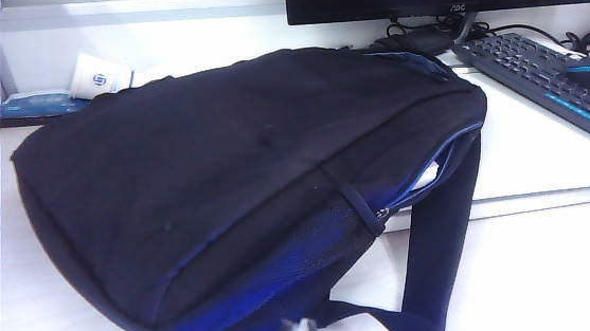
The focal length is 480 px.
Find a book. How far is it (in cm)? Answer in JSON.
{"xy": [426, 176], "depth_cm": 44.9}
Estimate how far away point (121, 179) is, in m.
0.395
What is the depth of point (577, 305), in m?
0.442
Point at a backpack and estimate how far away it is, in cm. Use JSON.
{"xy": [234, 173], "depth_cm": 39.2}
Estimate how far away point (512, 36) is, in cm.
81.6
